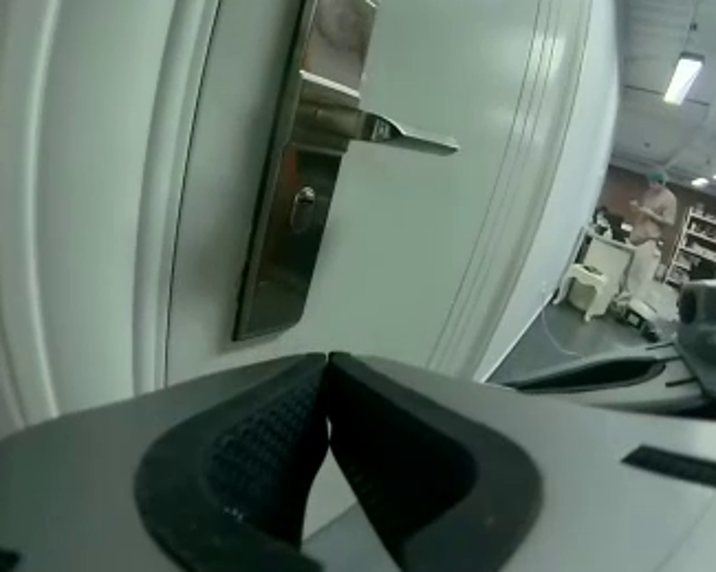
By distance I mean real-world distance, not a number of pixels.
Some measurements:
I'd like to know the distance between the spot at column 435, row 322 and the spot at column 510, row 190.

Somewhere around 12.7 inches.

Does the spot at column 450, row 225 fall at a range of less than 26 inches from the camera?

Yep.

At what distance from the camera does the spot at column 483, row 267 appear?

Its depth is about 29.6 inches.

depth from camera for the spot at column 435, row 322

Maybe 26.1 inches.

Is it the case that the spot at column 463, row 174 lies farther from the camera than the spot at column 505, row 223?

Nope.

